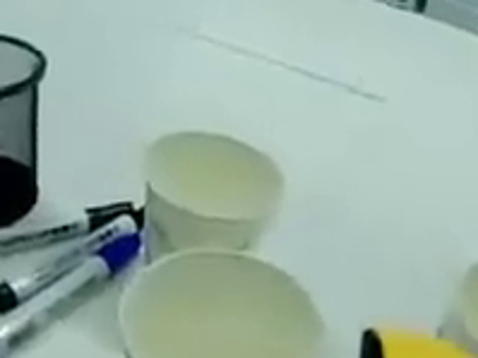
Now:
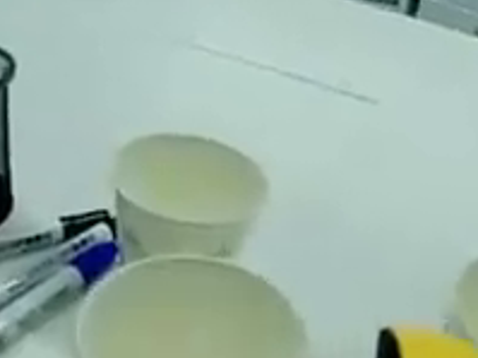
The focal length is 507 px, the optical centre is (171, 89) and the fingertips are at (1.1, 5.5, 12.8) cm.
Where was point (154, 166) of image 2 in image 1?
[182, 163]
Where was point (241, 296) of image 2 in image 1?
[263, 288]
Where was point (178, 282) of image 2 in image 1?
[206, 274]
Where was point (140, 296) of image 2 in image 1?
[171, 286]
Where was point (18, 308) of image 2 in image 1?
[46, 297]
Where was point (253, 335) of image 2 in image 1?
[273, 325]
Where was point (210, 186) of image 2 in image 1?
[234, 183]
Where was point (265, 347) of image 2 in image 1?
[284, 336]
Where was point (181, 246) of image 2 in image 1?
[207, 240]
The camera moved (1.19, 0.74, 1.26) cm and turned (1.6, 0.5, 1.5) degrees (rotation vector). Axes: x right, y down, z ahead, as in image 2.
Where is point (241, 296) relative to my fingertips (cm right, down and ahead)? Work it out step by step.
Match in image 1: (263, 288)
Lens distortion: too large to triangulate
Depth ≈ 17.3 cm
Right of the camera ≈ 2.5 cm
Down from the camera ≈ 7.6 cm
From the fingertips = (right, down, depth) - fingertips = (2.5, 7.6, 17.3) - (1.1, 5.5, 12.8) = (1.4, 2.1, 4.5) cm
Between the fingers? no
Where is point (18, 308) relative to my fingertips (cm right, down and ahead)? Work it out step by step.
Match in image 1: (46, 297)
Lens distortion: too large to triangulate
Depth ≈ 22.3 cm
Right of the camera ≈ -7.5 cm
Down from the camera ≈ 10.7 cm
From the fingertips = (right, down, depth) - fingertips = (-7.5, 10.7, 22.3) - (1.1, 5.5, 12.8) = (-8.6, 5.2, 9.5) cm
Between the fingers? no
